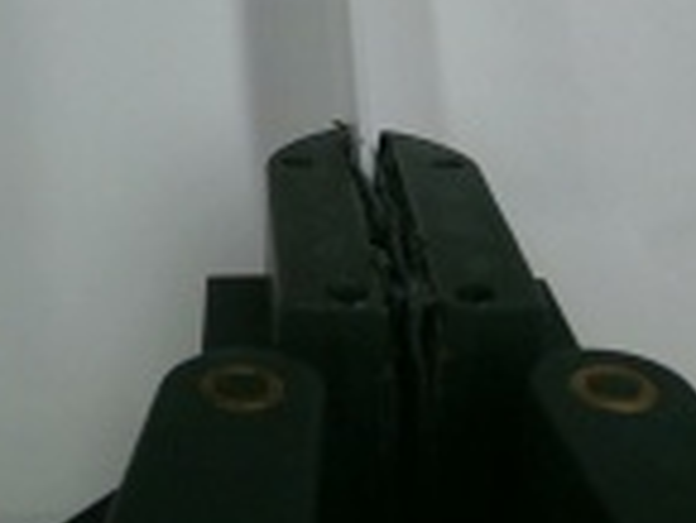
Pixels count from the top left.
Q: What's the as-the-crow-flies distance from the tray seen at (2, 59) to the spot at (232, 189)? In millimeters, please. Return JSON.
A: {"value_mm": 57}
Q: Find the depth of the spot at (516, 7). In millimeters, please. Return JSON.
A: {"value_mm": 223}
Q: depth from camera for the tray seen at (2, 59)
In millimeters, please. Return JSON.
A: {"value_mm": 214}
Q: The spot at (232, 189) — depth? In millimeters, please. Return JSON.
A: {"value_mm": 213}
Q: Straight-line distance, the spot at (141, 487) to the spot at (247, 127)? In millimeters, please. Return JSON.
A: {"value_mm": 157}
Q: the depth at the spot at (108, 218)? In millimeters, please. Return JSON.
A: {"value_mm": 211}
Q: Given the spot at (141, 487) and the spot at (559, 16), return the one closer to the camera. Return JSON.
A: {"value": "spot at (141, 487)"}
